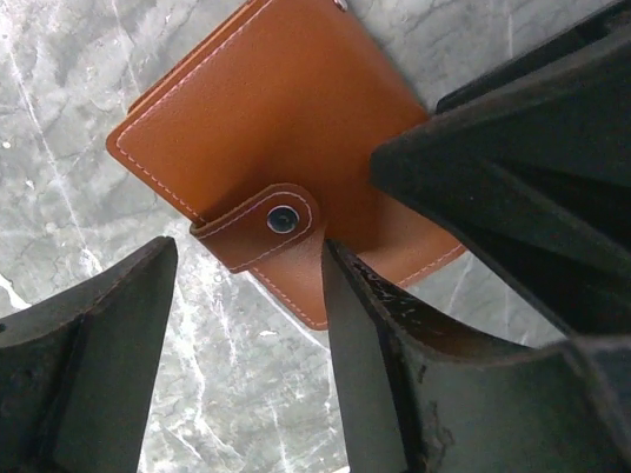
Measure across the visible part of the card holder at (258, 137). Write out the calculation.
True size ≈ 7.8 cm
Opposite edges: (213, 254), (404, 81)
Apparent size = √((404 - 213)² + (254 - 81)²) = 258 px
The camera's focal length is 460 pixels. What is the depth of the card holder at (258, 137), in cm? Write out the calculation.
Depth = focal length · true size / apparent size = 460 · 7.8 / 258 = 13.9 cm
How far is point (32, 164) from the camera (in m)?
0.15
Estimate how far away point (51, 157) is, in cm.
15.4
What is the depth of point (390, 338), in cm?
7.9
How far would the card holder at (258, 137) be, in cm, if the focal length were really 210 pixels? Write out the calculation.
Depth = focal length · true size / apparent size = 210 · 7.8 / 258 = 6.3 cm
